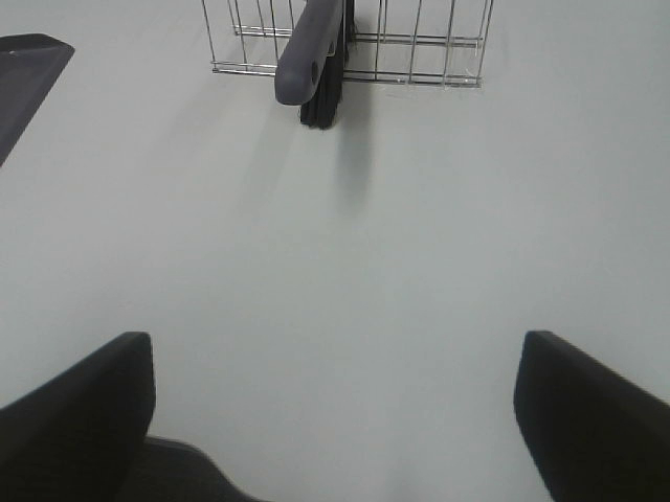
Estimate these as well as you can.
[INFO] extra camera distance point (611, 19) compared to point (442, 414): 0.303 m
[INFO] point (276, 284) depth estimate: 0.408 m
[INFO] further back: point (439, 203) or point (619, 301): point (439, 203)
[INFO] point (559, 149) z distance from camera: 0.502 m
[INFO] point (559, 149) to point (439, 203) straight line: 0.139 m
